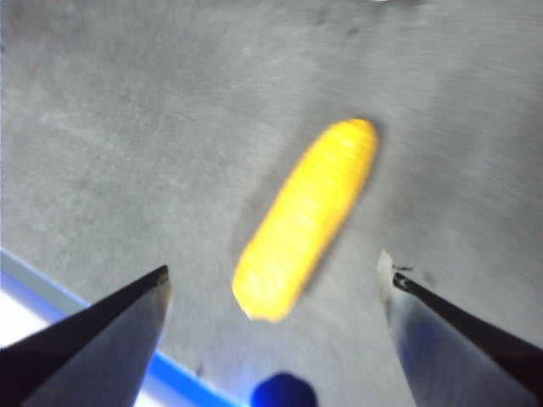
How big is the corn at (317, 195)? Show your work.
Real size ≈ 13.8 cm
Opposite edges: (247, 314), (364, 119)
Size in pixels = √((364 − 247)² + (314 − 119)²) = 227 px
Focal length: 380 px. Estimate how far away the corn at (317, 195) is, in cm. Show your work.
Distance = focal length × real size / size in pixels = 380 × 13.8 / 227 = 23.1 cm
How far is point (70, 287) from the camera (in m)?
0.296
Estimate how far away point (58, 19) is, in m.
0.316
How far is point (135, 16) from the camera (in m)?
0.298
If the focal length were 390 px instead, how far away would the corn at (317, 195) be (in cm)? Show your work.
Distance = focal length × real size / size in pixels = 390 × 13.8 / 227 = 23.7 cm
